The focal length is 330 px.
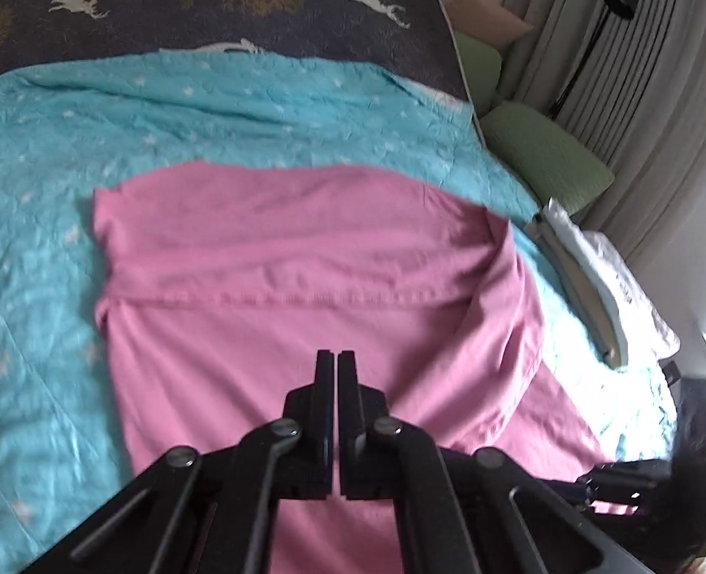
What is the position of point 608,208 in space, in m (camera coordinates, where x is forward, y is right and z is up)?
(0.901, 0.912, 0.270)

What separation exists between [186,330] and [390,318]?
6.21 inches

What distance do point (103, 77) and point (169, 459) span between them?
0.74 meters

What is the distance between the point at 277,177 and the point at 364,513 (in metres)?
0.33

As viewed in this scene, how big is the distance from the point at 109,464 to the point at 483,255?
0.37 m

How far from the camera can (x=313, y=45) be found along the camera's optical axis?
0.70 metres

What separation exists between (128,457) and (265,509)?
5.58 inches

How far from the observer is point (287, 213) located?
1.037 feet

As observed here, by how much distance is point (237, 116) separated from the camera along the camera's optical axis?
1.778ft

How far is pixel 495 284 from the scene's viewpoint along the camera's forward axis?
30.5 cm

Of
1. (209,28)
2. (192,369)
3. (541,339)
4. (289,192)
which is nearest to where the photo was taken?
(192,369)

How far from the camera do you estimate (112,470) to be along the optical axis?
135mm

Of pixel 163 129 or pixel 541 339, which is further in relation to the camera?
pixel 163 129

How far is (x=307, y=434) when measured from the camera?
0.09 metres

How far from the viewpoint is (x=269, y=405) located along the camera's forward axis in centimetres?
19.3

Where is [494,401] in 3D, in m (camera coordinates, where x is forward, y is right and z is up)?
(0.238, 0.114, -0.092)

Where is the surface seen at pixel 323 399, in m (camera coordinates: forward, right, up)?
(0.109, -0.010, -0.038)

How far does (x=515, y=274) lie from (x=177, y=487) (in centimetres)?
33.7

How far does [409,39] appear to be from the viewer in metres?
0.83

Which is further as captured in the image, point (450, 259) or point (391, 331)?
point (450, 259)

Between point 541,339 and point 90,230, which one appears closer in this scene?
point 90,230

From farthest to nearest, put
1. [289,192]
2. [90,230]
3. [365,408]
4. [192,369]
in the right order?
1. [289,192]
2. [90,230]
3. [192,369]
4. [365,408]

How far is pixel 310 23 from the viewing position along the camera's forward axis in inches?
27.26
